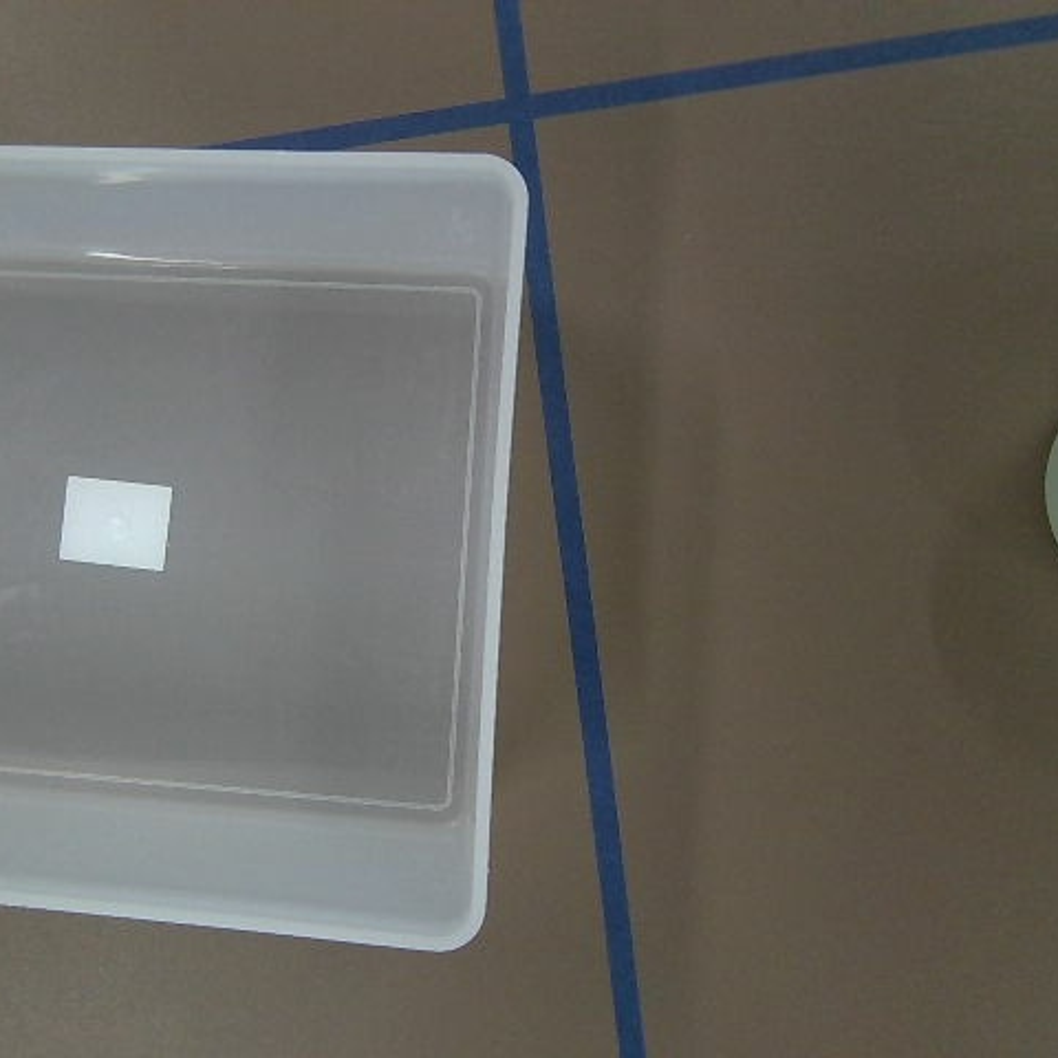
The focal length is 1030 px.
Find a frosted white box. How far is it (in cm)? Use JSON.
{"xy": [135, 530], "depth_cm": 42.3}
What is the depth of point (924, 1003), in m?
0.389
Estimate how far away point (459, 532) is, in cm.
40.9
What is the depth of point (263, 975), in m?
0.416
